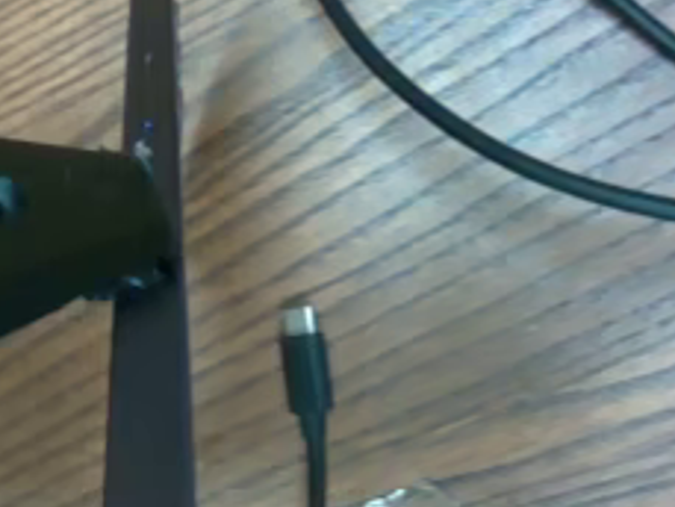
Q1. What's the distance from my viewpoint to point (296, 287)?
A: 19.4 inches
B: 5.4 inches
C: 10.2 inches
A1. C

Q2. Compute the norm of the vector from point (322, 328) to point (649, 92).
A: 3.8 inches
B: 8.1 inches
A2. A

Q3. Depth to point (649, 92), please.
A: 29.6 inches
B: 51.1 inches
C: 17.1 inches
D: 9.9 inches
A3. D

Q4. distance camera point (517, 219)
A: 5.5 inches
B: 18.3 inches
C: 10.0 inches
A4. C

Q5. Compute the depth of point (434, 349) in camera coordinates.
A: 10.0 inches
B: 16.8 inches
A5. A

